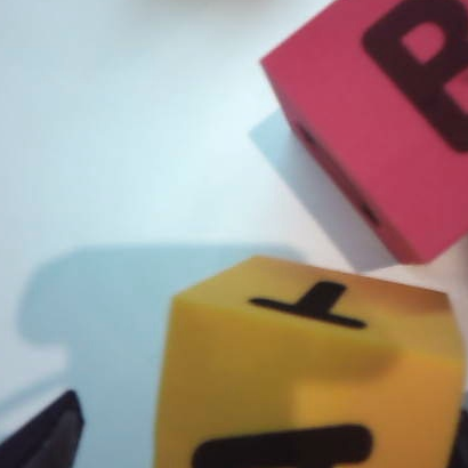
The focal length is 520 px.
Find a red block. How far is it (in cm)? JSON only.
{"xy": [445, 82], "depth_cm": 9.5}
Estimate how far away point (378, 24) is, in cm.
9.8
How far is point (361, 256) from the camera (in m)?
0.142
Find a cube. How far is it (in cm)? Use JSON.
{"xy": [313, 371], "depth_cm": 8.2}
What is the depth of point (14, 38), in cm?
16.0
